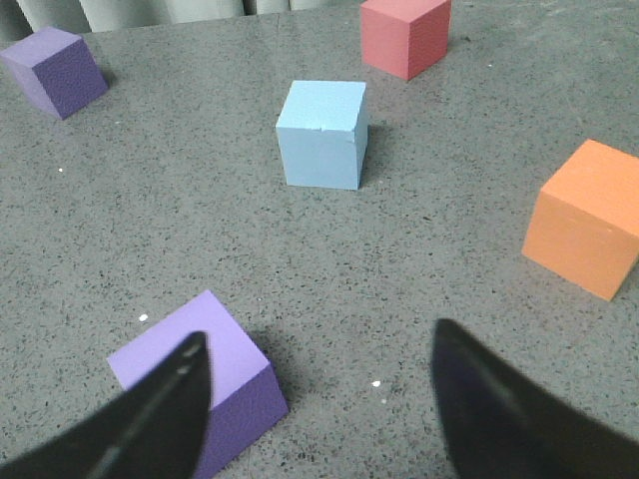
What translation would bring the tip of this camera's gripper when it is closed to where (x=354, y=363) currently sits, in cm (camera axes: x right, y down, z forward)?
(2.0, 5.0, 18.0)

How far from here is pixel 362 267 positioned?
343 millimetres

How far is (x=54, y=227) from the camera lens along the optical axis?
0.400m

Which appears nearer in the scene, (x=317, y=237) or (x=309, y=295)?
(x=309, y=295)

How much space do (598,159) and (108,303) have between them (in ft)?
1.092

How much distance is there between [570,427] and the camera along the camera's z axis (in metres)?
0.070

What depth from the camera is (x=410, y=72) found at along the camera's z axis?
48.1cm

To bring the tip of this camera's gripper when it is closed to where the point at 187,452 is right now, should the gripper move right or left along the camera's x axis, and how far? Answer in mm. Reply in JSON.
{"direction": "left", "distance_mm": 20}

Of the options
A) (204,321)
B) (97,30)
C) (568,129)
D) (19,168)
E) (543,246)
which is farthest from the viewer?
(97,30)

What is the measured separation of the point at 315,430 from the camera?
274mm

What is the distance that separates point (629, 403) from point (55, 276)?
1.243 ft

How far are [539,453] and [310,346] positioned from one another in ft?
0.804

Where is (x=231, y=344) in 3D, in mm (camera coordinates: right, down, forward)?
(-42, 58, 245)

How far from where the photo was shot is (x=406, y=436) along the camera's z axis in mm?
75

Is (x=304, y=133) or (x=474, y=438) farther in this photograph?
(x=304, y=133)

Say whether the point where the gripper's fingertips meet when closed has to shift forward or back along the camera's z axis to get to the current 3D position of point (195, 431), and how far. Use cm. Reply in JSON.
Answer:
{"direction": "back", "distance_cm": 4.4}

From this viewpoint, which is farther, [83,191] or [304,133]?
[83,191]

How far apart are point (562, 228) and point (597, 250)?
22 mm

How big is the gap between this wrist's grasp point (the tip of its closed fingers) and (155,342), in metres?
0.161

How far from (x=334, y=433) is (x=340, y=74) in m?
0.358

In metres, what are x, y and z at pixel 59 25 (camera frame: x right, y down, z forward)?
(-0.328, -0.259, 0.634)

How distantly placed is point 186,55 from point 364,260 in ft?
1.174

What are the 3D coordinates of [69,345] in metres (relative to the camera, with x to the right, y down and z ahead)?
(-0.163, 0.078, 0.326)

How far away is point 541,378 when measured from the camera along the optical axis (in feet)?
0.916

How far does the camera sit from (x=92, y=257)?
14.74 inches

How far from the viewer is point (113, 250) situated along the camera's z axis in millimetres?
377

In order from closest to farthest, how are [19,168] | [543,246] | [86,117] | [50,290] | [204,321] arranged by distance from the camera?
[204,321] → [543,246] → [50,290] → [19,168] → [86,117]
